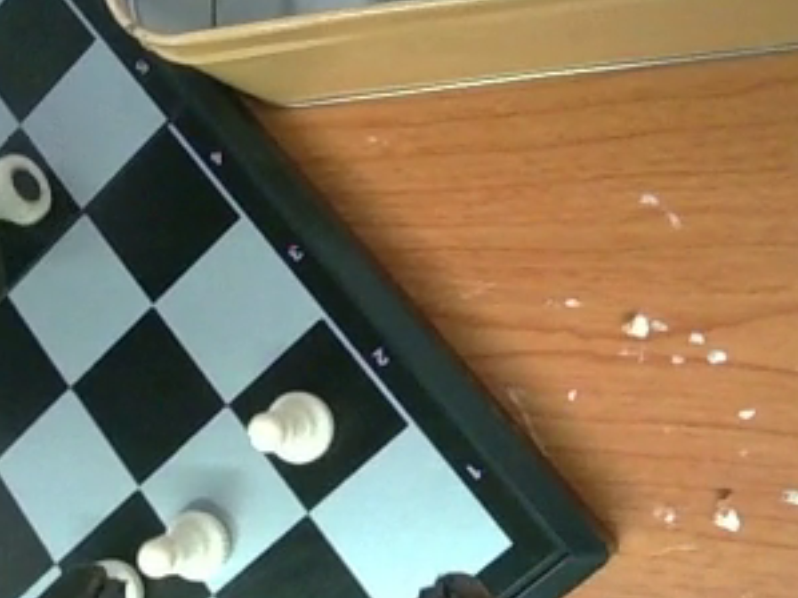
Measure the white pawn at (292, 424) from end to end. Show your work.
True size ≈ 1.5 cm
Opposite edges: (292, 393), (292, 463)
Size in pixels = 463 - 393 = 70 px
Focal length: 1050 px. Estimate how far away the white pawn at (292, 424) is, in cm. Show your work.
Distance = focal length × true size / size in pixels = 1050 × 1.5 / 70 = 22.5 cm
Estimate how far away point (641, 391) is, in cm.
22.4
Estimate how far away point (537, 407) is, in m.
0.233
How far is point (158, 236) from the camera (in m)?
0.259
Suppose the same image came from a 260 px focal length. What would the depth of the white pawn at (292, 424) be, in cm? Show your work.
Distance = focal length × true size / size in pixels = 260 × 1.5 / 70 = 5.6 cm
